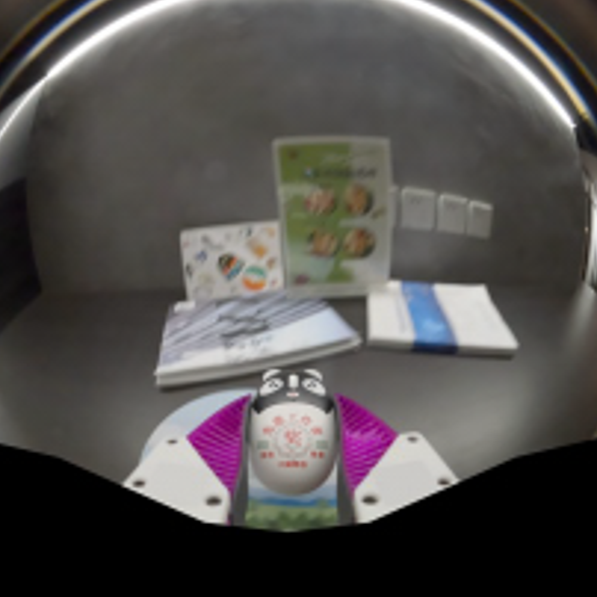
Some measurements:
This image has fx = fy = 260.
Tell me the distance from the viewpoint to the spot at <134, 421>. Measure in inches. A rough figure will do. 10 in
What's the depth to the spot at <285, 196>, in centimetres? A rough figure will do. 45 cm
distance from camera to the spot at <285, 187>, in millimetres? 438 mm
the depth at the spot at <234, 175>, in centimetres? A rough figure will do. 49 cm
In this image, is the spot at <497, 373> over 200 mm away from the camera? yes
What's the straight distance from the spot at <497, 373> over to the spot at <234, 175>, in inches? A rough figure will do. 25 in
